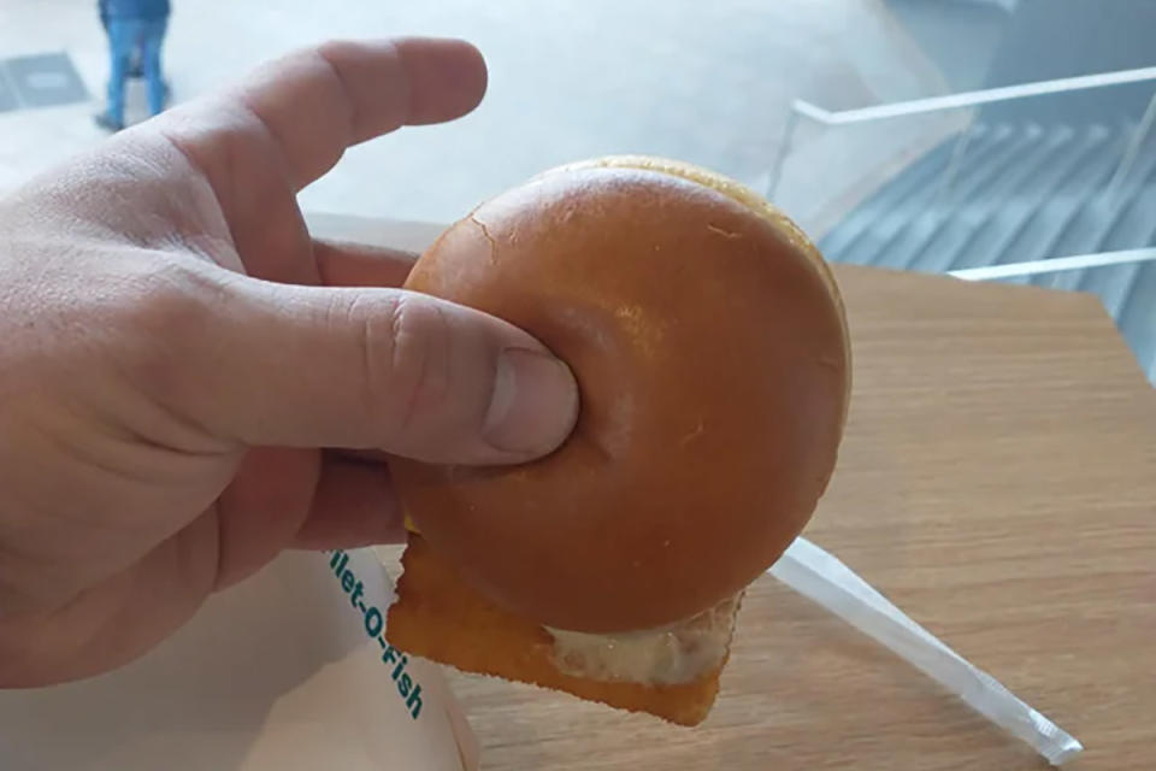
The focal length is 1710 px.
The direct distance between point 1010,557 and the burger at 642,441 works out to 8.0 inches.
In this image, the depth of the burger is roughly 13.3 inches.
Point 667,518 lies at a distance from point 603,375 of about 1.2 inches.
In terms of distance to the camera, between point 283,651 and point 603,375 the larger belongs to point 283,651.
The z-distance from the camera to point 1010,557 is 19.7 inches.
